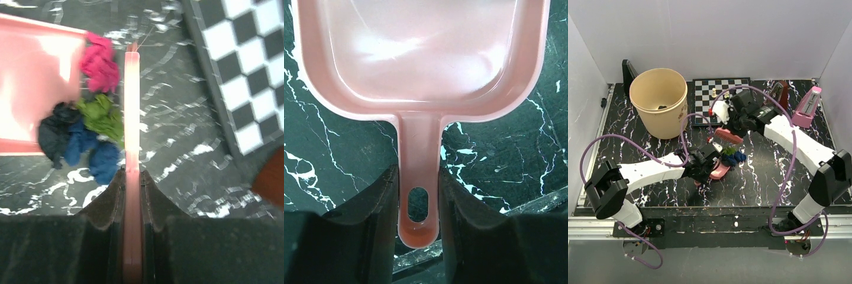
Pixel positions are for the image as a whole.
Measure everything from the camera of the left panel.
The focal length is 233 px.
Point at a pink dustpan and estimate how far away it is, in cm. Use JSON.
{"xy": [6, 82], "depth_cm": 25.3}
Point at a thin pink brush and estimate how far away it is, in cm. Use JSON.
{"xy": [132, 118], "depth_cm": 13.7}
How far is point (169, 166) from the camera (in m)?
0.34
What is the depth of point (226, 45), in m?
0.28
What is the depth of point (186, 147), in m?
0.34
